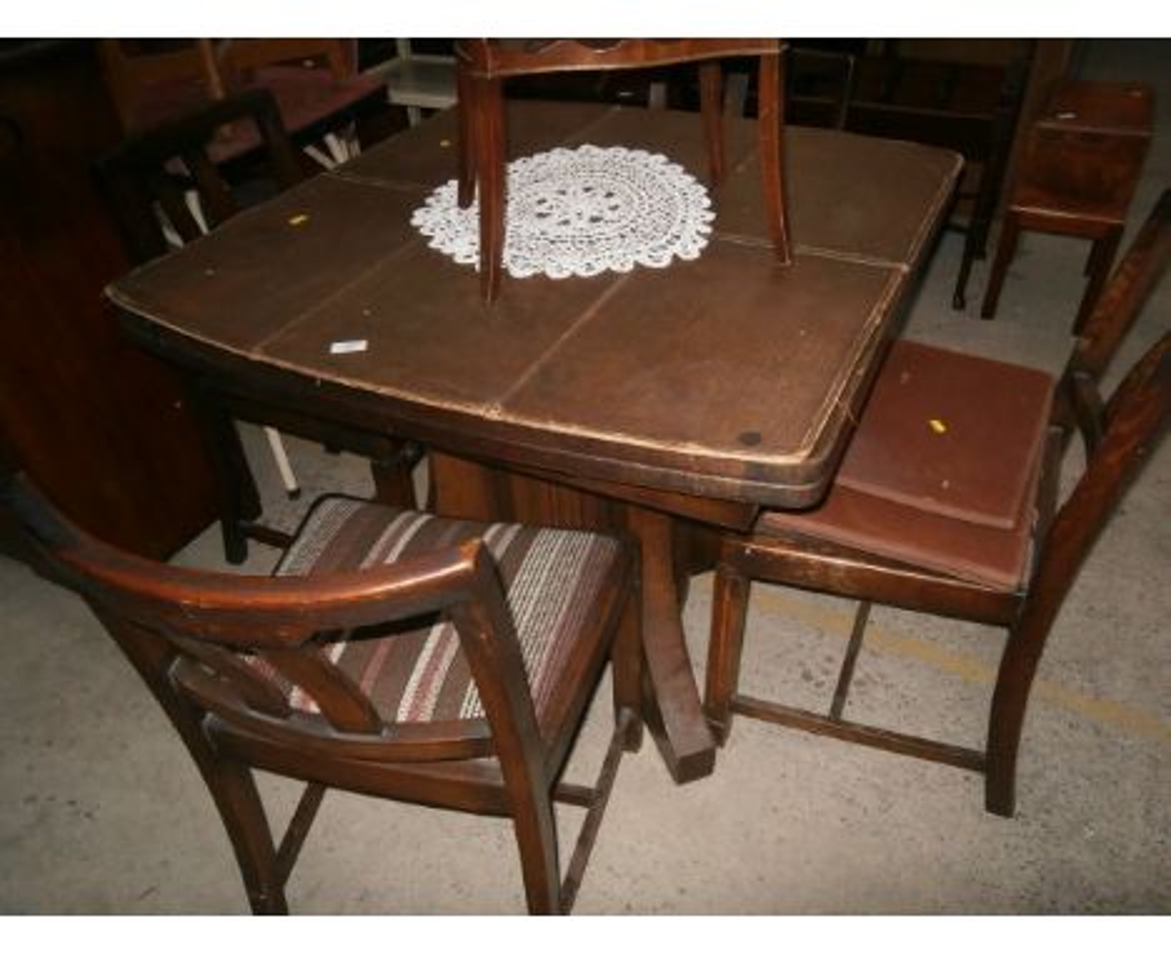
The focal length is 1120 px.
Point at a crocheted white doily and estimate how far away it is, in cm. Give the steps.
Position in the image: (581, 213)
Edges: (414, 223), (709, 206)
Span in the image = sqrt((709 - 414)^2 + (223 - 206)^2) = 295 px
Real span: about 41.7 cm
Depth = focal length * real span / span in the image = 1120 * 41.7 / 295 = 158.3 cm
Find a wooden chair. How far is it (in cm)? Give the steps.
Position in the image: (181, 213)
Edges: (176, 118), (286, 539)
Span in the image = sqrt((286 - 176)^2 + (539 - 118)^2) = 435 px
Real span: about 70.6 cm
Depth = focal length * real span / span in the image = 1120 * 70.6 / 435 = 181.8 cm
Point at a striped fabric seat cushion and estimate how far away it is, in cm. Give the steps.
Position in the image: (431, 641)
Edges: (276, 571), (596, 606)
Span in the image = sqrt((596 - 276)^2 + (606 - 571)^2) = 322 px
Real span: about 39.0 cm
Depth = focal length * real span / span in the image = 1120 * 39.0 / 322 = 135.7 cm
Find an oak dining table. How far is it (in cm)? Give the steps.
Position in the image: (574, 349)
Edges: (123, 319), (882, 356)
Span in the image = sqrt((882 - 123)^2 + (356 - 319)^2) = 760 px
Real span: about 92.3 cm
Depth = focal length * real span / span in the image = 1120 * 92.3 / 760 = 136.0 cm
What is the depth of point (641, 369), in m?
1.262
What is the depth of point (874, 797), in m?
1.681
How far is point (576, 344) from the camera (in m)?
1.306
